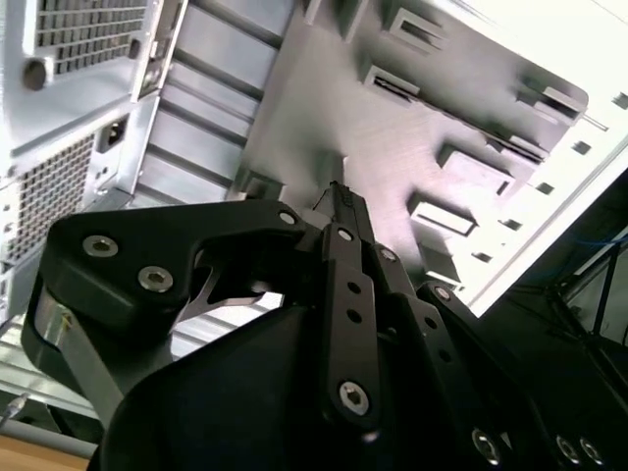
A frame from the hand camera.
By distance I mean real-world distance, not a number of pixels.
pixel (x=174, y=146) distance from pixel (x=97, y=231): 10.1 in.
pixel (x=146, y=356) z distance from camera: 2.9 in.
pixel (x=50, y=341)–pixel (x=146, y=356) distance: 0.9 in.
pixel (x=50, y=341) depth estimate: 3.2 in.
